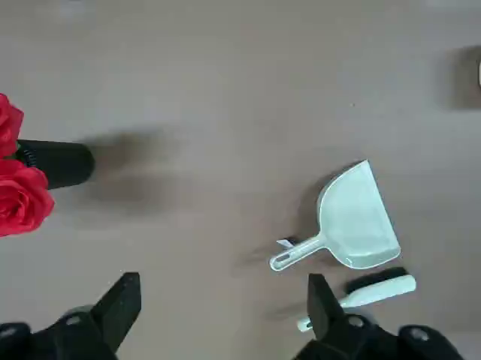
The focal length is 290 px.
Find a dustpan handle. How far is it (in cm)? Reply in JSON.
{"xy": [289, 256], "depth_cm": 63.0}
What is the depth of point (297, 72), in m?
0.64
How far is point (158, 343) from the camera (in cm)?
70.4
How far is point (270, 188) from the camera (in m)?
0.67
